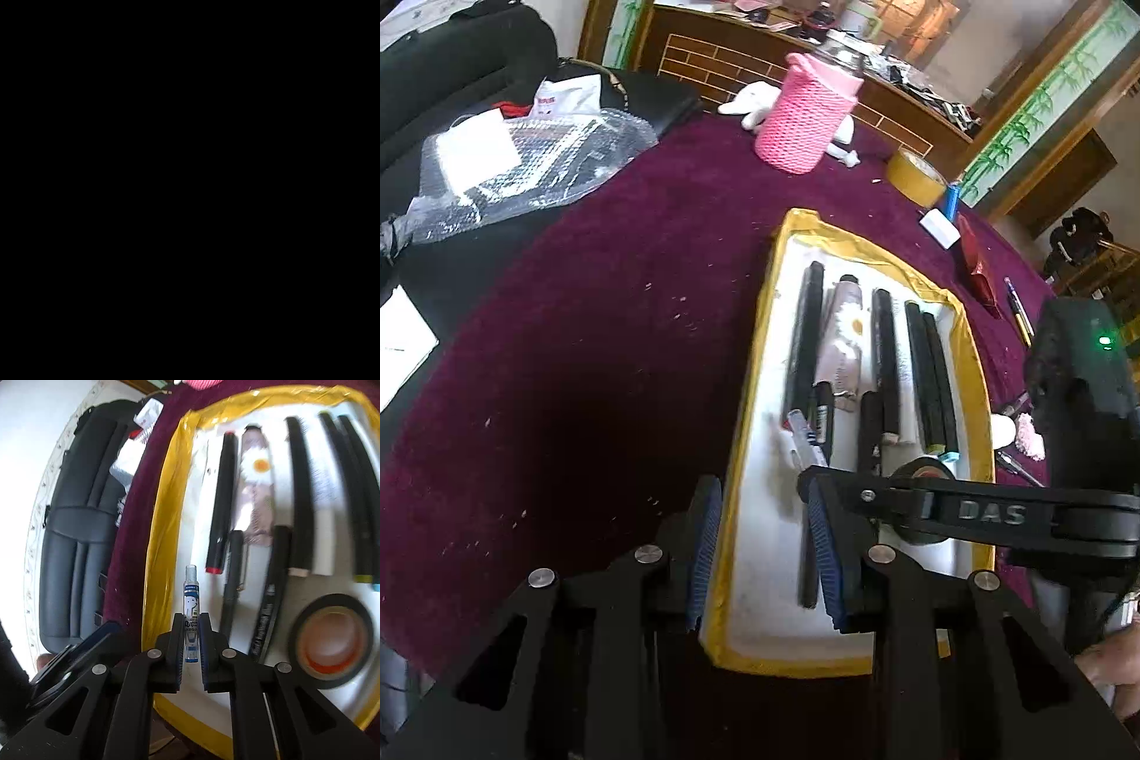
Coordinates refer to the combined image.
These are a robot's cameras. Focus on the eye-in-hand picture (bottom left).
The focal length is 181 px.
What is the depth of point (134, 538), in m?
0.242
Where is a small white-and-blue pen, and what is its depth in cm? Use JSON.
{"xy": [191, 611], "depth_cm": 12.1}
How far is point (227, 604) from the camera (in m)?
0.133
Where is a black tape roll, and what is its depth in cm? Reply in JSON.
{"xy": [333, 640], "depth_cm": 7.8}
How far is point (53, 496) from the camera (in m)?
0.786
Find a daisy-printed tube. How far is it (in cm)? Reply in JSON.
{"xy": [258, 476], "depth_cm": 11.6}
